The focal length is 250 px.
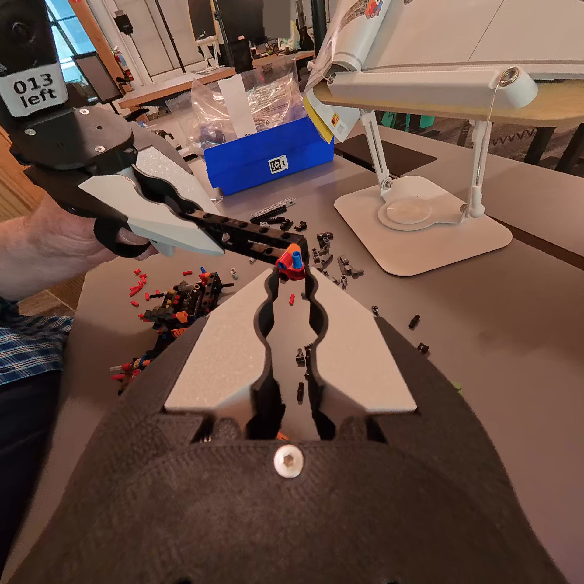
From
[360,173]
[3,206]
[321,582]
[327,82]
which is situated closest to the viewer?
[321,582]

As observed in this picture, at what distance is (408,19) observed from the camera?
239 mm

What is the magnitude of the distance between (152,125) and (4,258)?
1596 millimetres

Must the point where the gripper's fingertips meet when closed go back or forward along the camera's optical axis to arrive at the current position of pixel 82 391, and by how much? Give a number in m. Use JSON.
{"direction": "forward", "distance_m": 0.128}

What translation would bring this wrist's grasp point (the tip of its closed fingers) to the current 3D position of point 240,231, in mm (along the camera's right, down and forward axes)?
(-34, -24, 7)

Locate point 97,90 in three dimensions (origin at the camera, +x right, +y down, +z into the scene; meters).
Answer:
(-1.600, -1.663, 2.018)

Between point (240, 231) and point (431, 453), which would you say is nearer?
point (431, 453)

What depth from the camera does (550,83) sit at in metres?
0.170

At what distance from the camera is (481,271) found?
0.928 feet

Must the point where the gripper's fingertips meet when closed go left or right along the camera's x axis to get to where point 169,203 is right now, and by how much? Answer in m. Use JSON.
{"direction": "left", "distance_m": 0.102}

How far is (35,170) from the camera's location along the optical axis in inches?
6.37

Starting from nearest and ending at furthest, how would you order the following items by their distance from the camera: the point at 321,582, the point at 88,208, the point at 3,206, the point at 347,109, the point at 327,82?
the point at 321,582
the point at 88,208
the point at 327,82
the point at 347,109
the point at 3,206

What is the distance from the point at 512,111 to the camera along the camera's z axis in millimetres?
184

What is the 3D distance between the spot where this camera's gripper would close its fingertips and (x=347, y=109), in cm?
43.2

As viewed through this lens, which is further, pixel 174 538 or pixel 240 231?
pixel 240 231

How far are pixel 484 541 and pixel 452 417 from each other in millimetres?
25

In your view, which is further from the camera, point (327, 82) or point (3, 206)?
point (3, 206)

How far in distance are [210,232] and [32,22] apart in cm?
13.9

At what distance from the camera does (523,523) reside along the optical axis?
0.148ft

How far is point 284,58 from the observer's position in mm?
413

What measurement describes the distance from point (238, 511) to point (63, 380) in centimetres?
37.7

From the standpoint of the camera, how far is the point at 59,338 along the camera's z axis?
0.330 metres

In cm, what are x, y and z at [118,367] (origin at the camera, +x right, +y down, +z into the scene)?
(-18.5, 8.0, 26.1)

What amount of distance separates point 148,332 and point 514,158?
249.1 cm

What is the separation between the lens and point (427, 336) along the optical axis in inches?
9.61

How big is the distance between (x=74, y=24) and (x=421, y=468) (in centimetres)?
670.5

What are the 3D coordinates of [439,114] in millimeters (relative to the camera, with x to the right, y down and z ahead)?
(135, -163, 225)
